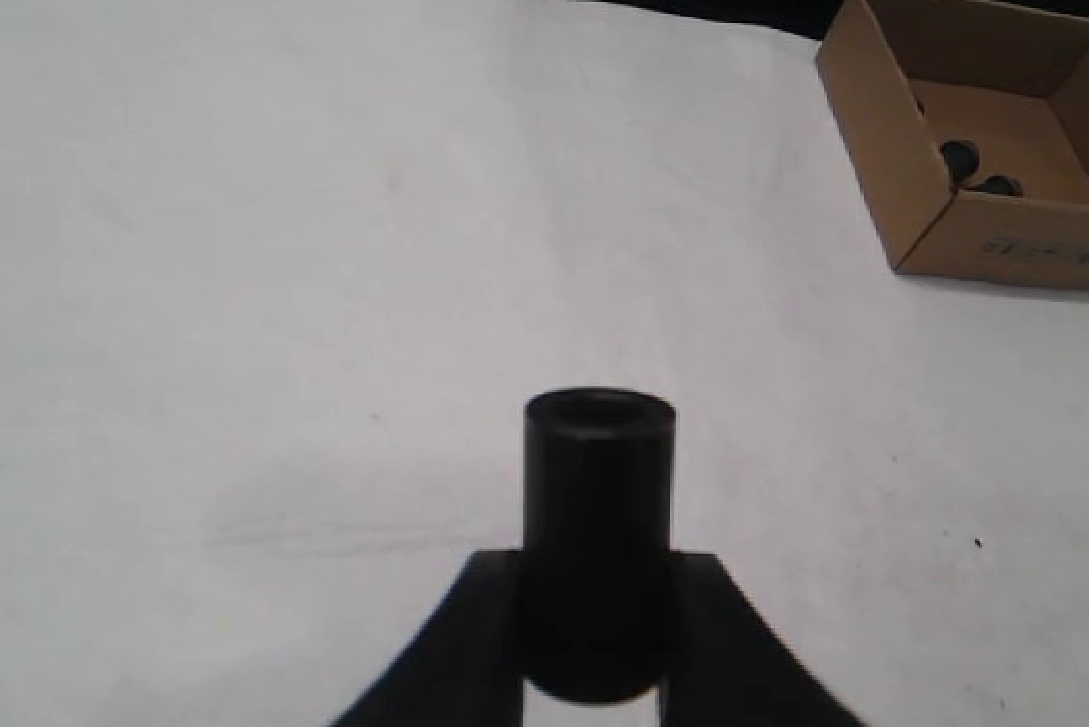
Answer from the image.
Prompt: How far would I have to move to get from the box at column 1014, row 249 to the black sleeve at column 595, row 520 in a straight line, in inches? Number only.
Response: 14

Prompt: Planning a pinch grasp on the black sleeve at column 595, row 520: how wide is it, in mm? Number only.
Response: 17

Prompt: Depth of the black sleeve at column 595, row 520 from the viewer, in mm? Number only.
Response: 108

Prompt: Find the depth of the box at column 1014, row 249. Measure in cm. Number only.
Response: 42

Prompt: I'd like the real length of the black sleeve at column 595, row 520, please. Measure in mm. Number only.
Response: 39

